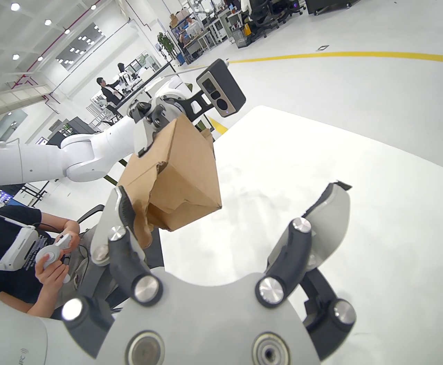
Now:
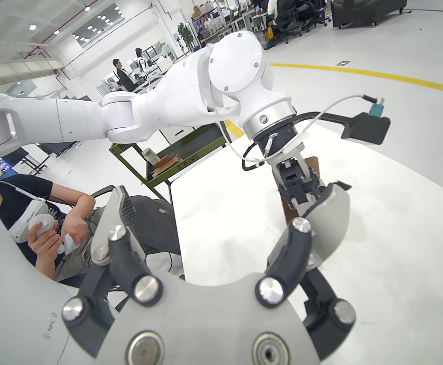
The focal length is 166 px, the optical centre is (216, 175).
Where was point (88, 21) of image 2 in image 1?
[70, 43]
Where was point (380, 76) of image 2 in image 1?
[363, 56]
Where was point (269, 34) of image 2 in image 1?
[247, 31]
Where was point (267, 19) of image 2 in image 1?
[242, 16]
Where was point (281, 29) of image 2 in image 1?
[257, 24]
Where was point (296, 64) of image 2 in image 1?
[277, 56]
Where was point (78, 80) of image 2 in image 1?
[67, 102]
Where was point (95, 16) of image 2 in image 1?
[75, 38]
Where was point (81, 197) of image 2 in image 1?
[67, 223]
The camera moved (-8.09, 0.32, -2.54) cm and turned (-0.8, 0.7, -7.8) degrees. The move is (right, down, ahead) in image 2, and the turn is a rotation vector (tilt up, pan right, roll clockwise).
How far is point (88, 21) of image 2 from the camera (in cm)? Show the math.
Same point in image 1: (70, 43)
Lens distortion: too large to triangulate
Depth by eye ≈ 423.4 cm
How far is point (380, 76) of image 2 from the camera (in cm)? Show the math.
Same point in image 1: (363, 56)
Lens distortion: too large to triangulate
Depth by eye ≈ 142.2 cm
